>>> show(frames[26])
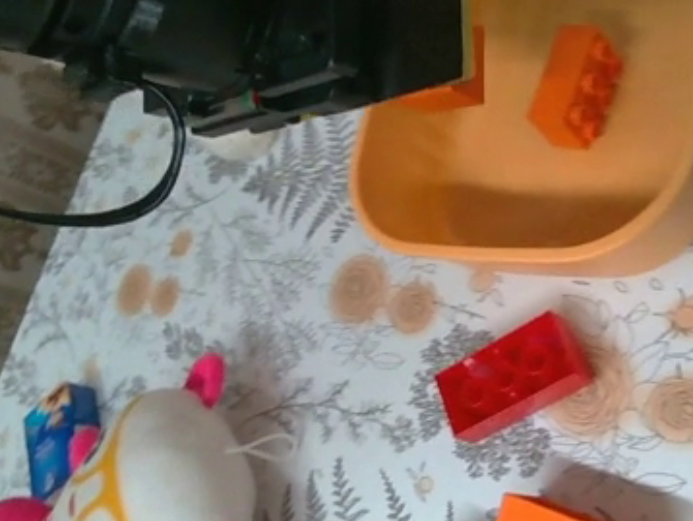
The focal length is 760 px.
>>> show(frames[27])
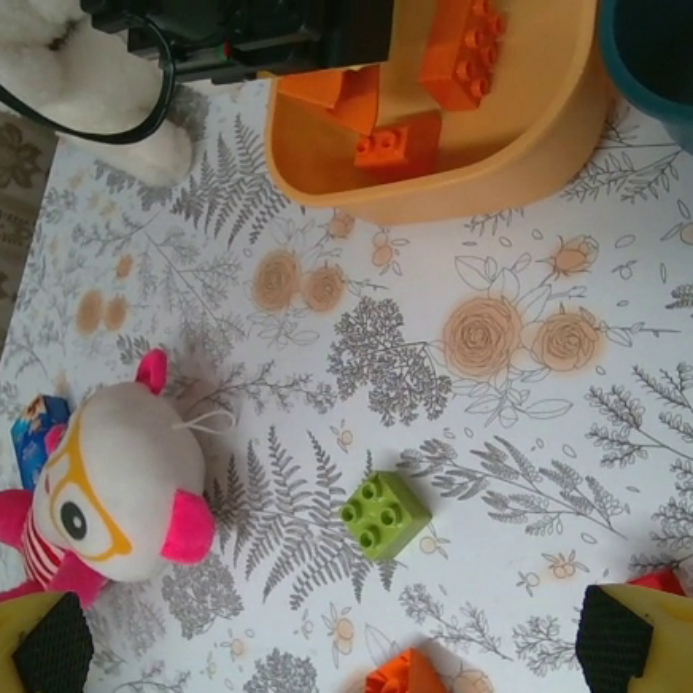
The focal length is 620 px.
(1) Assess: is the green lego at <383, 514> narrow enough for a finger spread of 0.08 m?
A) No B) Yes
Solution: B
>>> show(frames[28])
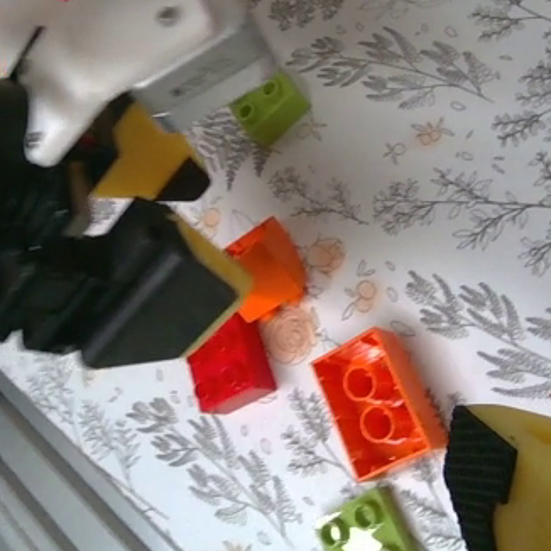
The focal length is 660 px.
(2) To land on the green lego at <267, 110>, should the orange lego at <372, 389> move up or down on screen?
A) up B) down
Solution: A
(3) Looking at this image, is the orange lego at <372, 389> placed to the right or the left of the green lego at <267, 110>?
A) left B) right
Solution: B
